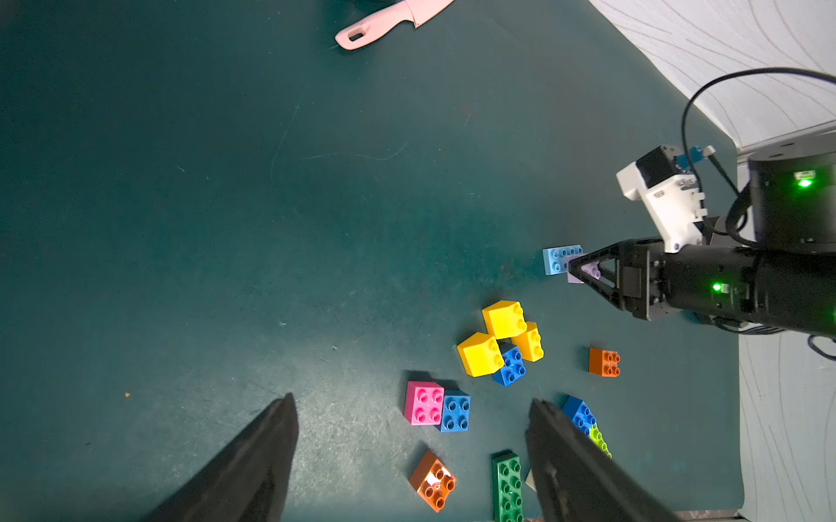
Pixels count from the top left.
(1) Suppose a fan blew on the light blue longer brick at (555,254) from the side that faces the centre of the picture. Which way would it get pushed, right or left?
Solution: right
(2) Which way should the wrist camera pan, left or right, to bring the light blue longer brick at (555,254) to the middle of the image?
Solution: right
